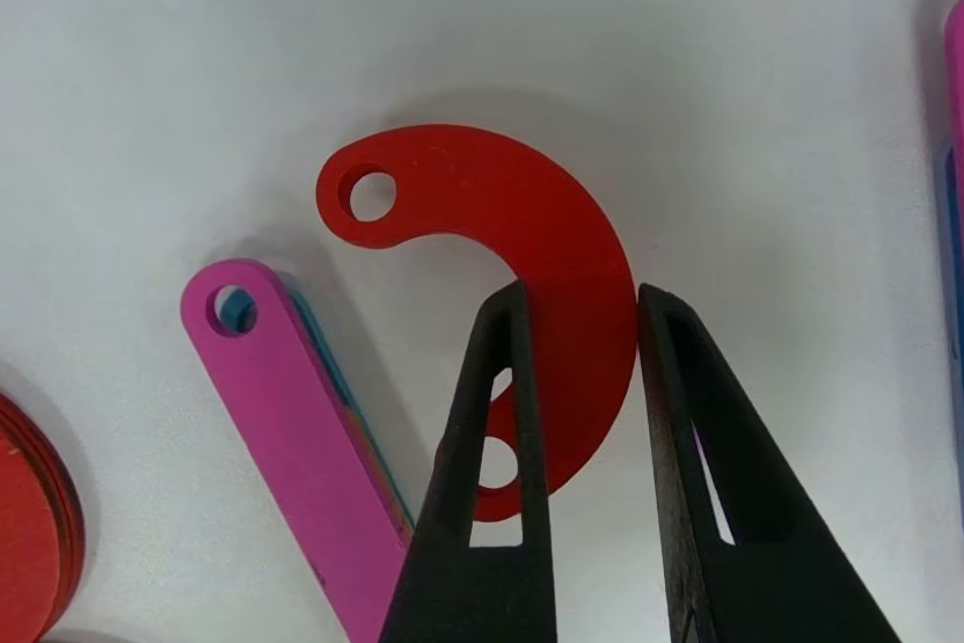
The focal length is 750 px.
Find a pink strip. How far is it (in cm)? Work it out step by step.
Location: (296, 440)
Edges: (263, 477), (363, 424)
Apparent size = sqrt((363 - 263)^2 + (477 - 424)^2) = 113 px
Physical size ≈ 2.1 cm
Depth = focal length * physical size / apparent size = 750 * 2.1 / 113 = 13.9 cm
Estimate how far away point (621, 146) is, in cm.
13.9
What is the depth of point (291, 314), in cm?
13.8
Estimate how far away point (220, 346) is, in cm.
13.8
